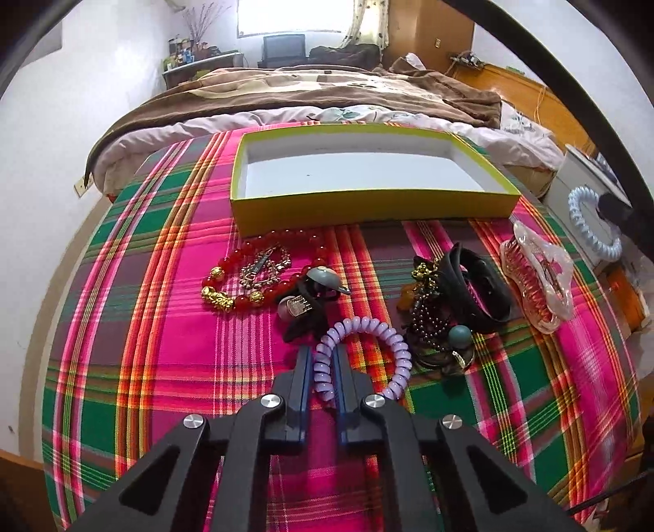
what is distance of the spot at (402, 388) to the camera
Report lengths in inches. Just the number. 4.6
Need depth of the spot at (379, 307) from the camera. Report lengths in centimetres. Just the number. 15.1
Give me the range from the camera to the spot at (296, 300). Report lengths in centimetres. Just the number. 13.2
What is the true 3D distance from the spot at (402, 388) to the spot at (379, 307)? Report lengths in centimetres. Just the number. 5.2
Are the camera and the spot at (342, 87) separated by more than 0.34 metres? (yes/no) Yes.
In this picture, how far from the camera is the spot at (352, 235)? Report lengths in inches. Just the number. 7.4
